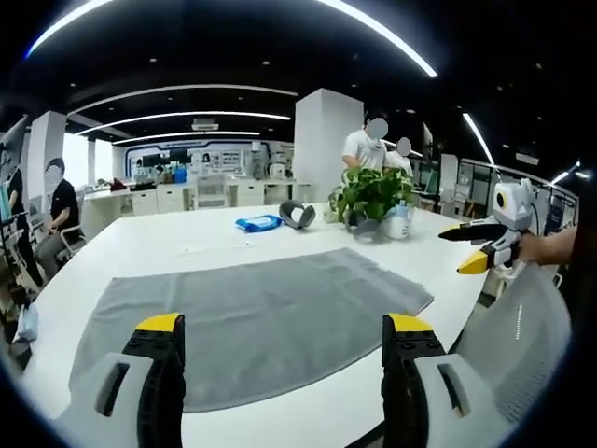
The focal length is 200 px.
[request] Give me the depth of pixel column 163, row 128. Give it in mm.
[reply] Its depth is about 4793 millimeters.
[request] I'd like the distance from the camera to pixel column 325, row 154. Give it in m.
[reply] The depth is 3.262 meters.
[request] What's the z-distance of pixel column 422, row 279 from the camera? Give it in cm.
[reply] 43.2 centimeters from the camera.
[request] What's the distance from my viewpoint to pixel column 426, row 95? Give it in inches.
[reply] Somewhere near 92.5 inches.
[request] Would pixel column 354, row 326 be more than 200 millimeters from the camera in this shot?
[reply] Yep.
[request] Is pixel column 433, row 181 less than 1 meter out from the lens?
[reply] Nope.
